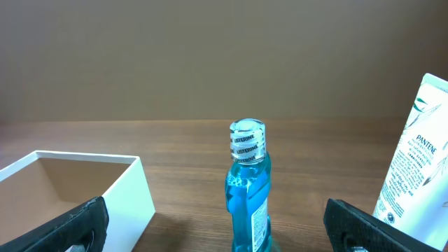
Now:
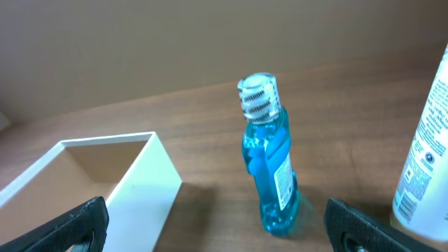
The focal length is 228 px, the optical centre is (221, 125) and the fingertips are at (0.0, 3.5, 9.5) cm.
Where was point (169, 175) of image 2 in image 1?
[144, 202]
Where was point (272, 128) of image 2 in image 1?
[255, 171]
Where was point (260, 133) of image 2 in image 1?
[244, 173]
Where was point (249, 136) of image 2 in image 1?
[233, 175]
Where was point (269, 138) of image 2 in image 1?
[252, 180]
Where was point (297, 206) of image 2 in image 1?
[269, 251]
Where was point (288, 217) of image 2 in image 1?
out of view
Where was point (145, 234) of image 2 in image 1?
out of view
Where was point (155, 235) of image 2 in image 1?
out of view
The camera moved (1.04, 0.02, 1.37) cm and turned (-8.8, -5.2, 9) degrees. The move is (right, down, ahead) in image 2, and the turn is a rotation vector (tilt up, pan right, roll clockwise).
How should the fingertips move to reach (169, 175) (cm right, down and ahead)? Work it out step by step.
Match in image 1: (144, 202)
Lens distortion: small
Corrected for the turn = (144, 202) rotated by (8.8, 5.2, -9) degrees = (178, 172)
Parallax in x = 178 - 169 = 9 px, too small to triangulate
Depth by eye ≈ 32.4 cm
Right of the camera = (x - centre x) · depth / focal length = (169 - 221) · 32.4 / 228 = -7.4 cm
Down from the camera = (y - centre y) · depth / focal length = (175 - 125) · 32.4 / 228 = 7.1 cm
Offset = (right, down, depth) - fingertips = (-7.4, 7.1, 32.4) - (0.0, 3.5, 9.5) = (-7.4, 3.6, 22.9) cm
If I closed now, would that point be between the fingertips? no
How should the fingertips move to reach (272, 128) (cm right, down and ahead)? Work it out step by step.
Match in image 1: (255, 171)
Lens distortion: small
Corrected for the turn = (255, 171) rotated by (8.8, 5.2, -9) degrees = (280, 129)
Parallax in x = 280 - 272 = 8 px, too small to triangulate
Depth by eye ≈ 18.5 cm
Right of the camera = (x - centre x) · depth / focal length = (272 - 221) · 18.5 / 228 = 4.1 cm
Down from the camera = (y - centre y) · depth / focal length = (128 - 125) · 18.5 / 228 = 0.2 cm
Offset = (right, down, depth) - fingertips = (4.1, 0.2, 18.5) - (0.0, 3.5, 9.5) = (4.1, -3.3, 9.0) cm
If I closed now, would that point be between the fingertips? no
